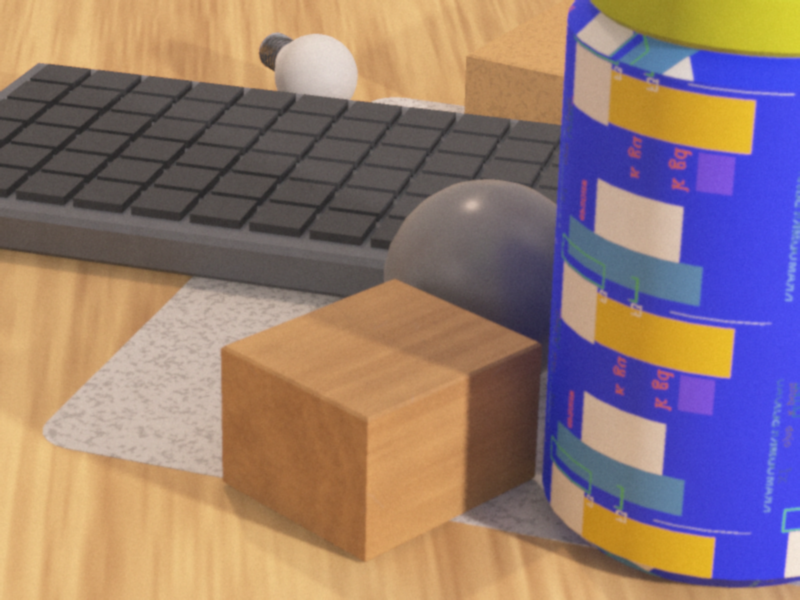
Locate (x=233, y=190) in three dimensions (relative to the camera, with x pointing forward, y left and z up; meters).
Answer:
(0.705, 0.051, 0.034)

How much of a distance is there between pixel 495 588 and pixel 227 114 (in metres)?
0.28

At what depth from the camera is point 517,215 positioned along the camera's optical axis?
1.961ft

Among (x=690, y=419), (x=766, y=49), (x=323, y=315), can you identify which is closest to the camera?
(x=766, y=49)

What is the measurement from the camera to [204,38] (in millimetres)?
889

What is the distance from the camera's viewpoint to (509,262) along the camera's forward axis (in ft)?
1.94

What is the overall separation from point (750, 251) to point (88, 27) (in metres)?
0.46

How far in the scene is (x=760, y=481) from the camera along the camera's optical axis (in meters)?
0.52

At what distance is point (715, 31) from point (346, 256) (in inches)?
8.39

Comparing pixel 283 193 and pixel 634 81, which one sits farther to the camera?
pixel 283 193

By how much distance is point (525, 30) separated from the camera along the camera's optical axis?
0.82 m

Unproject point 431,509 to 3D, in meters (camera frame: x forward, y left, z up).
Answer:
(0.553, -0.008, -0.051)

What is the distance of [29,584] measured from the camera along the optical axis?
0.53m

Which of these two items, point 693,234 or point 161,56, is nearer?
point 693,234

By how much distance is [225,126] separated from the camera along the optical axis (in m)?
0.75

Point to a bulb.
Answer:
(310, 65)

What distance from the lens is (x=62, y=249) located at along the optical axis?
0.69 m

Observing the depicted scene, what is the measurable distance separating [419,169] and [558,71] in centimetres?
8.0
